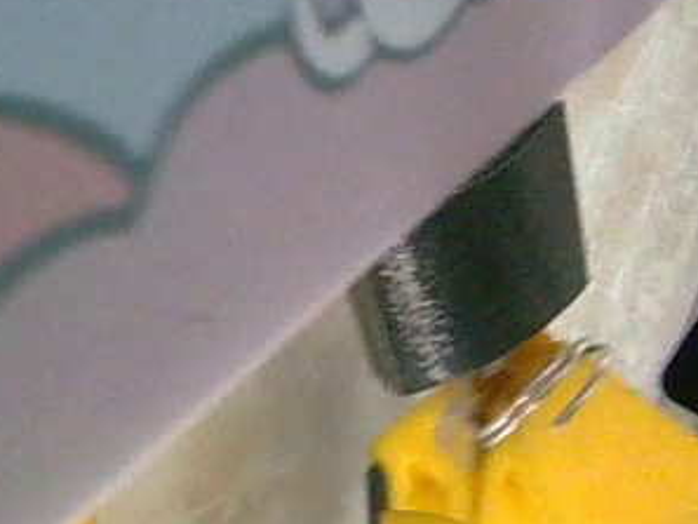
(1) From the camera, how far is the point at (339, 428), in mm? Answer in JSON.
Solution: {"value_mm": 222}
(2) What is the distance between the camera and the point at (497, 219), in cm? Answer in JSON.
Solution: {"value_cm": 11.1}
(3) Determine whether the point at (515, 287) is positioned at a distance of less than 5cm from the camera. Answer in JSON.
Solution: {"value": false}
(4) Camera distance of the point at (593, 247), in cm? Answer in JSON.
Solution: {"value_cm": 35.8}
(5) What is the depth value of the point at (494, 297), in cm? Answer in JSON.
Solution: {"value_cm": 11.6}
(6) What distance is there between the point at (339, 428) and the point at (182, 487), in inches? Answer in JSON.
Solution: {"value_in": 2.3}
